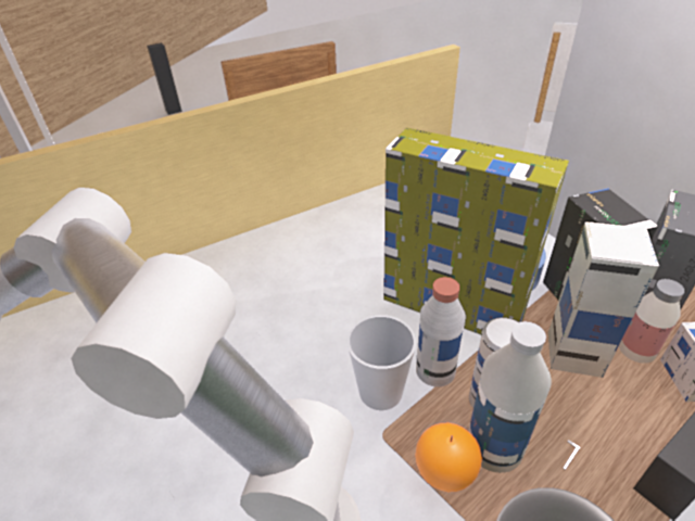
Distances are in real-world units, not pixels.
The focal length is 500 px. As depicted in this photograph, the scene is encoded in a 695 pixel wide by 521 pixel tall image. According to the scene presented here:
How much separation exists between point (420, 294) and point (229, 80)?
1311 mm

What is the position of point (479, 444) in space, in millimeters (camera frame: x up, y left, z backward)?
(-207, -148, -565)

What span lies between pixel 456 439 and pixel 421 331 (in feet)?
0.442

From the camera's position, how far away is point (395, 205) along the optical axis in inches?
26.24

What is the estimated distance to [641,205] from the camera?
1128 mm

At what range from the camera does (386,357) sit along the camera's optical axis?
0.668 meters

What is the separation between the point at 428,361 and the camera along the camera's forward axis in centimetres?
64.2

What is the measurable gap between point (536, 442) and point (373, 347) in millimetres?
227

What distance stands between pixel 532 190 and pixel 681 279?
282mm

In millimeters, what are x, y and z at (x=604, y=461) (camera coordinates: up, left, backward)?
(-234, -298, -585)

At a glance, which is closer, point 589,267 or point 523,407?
point 523,407

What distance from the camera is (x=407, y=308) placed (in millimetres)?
778

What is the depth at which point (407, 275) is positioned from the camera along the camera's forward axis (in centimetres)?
73.4

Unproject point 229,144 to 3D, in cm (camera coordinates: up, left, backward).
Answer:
(19.2, 19.7, -82.9)

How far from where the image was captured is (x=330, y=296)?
0.809m

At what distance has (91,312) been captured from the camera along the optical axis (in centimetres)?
37.8

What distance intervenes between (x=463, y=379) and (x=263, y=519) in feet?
1.149

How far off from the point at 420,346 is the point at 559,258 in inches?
10.81

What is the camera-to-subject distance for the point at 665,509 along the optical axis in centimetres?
53.5
